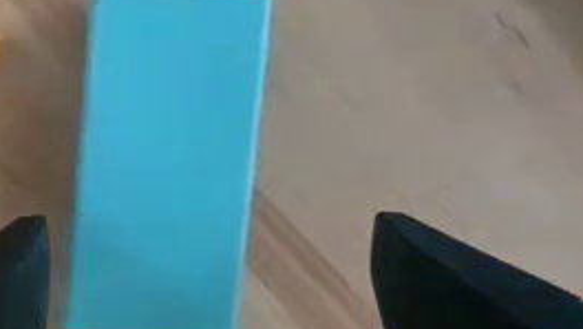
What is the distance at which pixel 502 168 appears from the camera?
14.4 centimetres

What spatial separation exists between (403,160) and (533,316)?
6.3 cm

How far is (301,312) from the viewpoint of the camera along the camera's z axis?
0.457ft

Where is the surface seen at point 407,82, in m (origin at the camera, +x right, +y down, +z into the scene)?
(0.020, -0.015, 0.137)

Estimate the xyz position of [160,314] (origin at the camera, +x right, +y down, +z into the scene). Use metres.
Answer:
(-0.022, 0.025, 0.118)

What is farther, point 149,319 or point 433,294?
point 149,319

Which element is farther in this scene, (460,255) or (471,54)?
(471,54)

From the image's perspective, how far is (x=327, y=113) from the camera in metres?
0.135

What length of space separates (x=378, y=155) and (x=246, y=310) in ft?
0.124

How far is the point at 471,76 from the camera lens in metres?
0.140

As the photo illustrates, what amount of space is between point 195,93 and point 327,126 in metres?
0.031

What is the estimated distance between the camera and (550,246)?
0.148 m

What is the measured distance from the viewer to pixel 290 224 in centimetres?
13.6

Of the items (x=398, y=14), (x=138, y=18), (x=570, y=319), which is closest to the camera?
(x=570, y=319)

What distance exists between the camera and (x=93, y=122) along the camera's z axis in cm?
11.1

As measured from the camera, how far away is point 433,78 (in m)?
0.138

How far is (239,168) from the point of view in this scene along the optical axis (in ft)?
0.384

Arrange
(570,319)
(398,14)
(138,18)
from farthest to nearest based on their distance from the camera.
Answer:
(398,14) > (138,18) > (570,319)

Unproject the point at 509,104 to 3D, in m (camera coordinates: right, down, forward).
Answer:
(0.039, -0.011, 0.142)

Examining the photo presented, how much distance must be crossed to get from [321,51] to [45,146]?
5.3cm

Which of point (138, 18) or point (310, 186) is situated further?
point (310, 186)

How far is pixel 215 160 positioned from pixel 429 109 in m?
0.045
